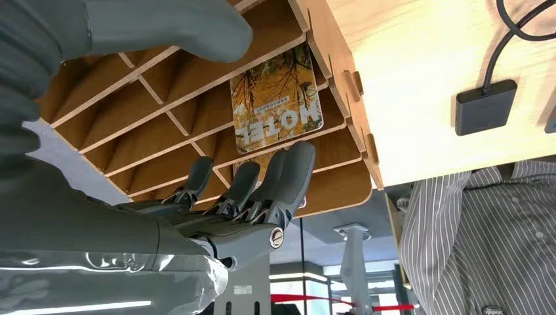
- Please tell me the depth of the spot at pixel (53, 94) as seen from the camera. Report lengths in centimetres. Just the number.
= 23.2
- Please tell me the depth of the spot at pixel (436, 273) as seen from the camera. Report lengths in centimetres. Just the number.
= 50.2
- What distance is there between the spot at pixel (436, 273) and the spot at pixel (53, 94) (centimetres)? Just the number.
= 58.4
